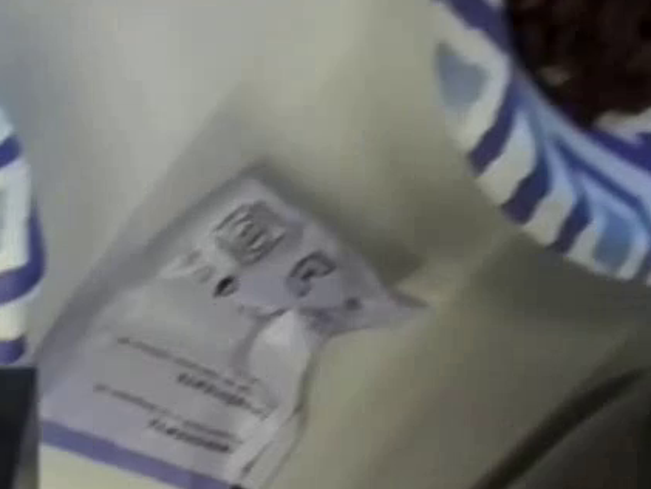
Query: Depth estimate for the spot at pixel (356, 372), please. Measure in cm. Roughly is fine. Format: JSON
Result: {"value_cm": 26}
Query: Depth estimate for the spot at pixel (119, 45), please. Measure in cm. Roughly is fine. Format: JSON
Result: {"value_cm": 20}
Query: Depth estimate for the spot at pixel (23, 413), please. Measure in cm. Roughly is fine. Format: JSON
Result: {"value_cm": 14}
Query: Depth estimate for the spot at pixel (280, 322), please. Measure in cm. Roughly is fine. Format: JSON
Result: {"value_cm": 23}
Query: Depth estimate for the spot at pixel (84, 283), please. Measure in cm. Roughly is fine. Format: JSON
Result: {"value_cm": 22}
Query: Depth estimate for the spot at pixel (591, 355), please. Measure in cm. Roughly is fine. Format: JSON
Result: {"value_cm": 29}
